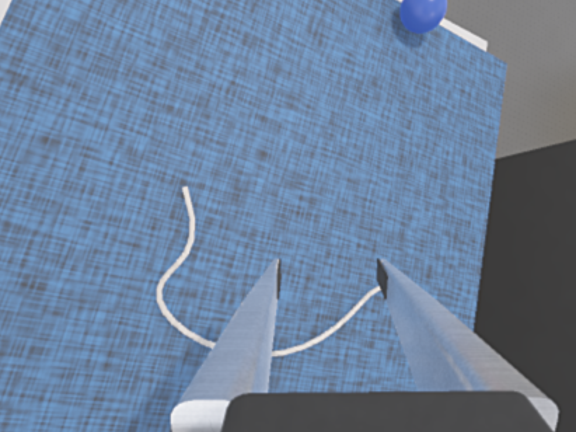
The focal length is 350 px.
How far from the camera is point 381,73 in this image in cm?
32.9

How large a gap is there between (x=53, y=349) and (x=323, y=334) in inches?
7.25

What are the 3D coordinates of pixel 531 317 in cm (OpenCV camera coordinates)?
(41.4, 17.2, 58.4)

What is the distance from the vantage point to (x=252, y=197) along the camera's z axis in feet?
0.92

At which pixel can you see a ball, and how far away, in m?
[423,7], 0.305 m

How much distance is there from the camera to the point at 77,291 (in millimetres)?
239

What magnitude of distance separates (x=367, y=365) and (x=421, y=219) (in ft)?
0.46

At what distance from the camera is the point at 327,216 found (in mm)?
300

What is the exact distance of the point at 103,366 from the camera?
0.24 metres

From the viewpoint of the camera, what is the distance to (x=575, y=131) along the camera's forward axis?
1.77 meters

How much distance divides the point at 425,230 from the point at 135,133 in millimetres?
263

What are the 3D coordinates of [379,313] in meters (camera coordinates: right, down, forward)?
(0.081, 0.086, 0.311)

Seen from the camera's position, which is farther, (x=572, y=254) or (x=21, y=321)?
(x=572, y=254)

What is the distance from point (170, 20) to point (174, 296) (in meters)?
0.21

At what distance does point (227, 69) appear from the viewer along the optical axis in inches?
11.04

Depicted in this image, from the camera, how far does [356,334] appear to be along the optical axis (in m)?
0.30
